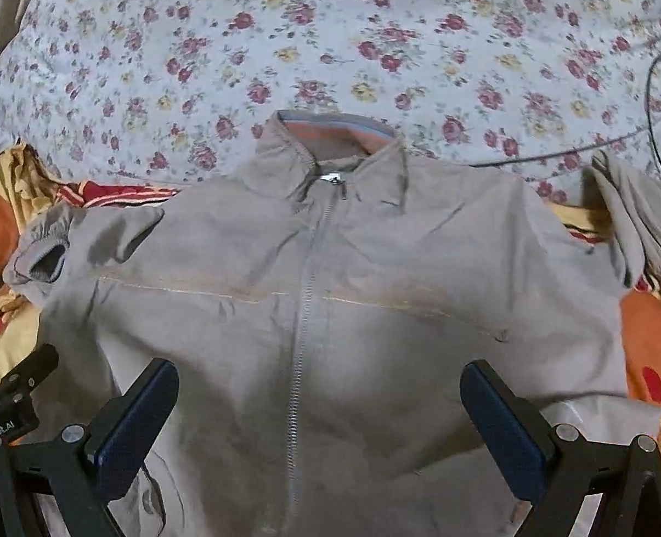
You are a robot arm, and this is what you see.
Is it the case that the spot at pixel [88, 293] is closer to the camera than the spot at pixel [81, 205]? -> yes
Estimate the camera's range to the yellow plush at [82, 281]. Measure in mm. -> no yellow plush in this image
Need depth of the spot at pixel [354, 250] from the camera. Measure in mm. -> 274
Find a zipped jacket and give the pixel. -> [338, 326]
